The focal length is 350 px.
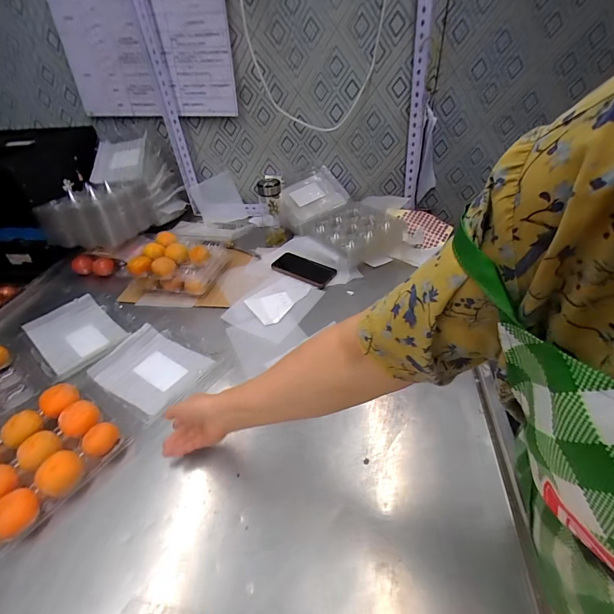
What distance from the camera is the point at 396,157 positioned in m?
1.093

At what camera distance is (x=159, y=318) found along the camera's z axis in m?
0.792

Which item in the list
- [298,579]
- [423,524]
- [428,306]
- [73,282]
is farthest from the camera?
[73,282]

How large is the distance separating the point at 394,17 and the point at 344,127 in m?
0.284

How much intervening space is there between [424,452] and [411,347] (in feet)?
1.038

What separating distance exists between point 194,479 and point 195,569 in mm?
113

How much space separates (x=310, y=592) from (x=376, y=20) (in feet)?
3.857

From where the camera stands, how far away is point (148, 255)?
0.849m

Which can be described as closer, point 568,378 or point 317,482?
point 568,378

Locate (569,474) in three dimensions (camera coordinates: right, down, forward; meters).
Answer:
(0.167, 0.106, 0.221)

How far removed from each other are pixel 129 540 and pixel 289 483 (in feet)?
0.723

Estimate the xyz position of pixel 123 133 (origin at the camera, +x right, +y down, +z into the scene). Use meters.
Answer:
(-0.579, -0.549, 1.097)

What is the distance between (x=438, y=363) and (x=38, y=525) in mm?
559

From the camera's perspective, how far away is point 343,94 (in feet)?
3.204

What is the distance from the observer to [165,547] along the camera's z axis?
447 mm

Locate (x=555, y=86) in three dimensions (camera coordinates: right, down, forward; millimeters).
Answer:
(705, -625, 984)

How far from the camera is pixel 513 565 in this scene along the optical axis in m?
0.434

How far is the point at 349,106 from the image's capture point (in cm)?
98.0

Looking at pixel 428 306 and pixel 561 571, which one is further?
pixel 561 571

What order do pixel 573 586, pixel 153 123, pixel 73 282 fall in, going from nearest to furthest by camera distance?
pixel 573 586, pixel 73 282, pixel 153 123

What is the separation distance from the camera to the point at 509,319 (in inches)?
8.80

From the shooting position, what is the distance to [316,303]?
2.623 ft

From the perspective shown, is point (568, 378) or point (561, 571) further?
point (561, 571)
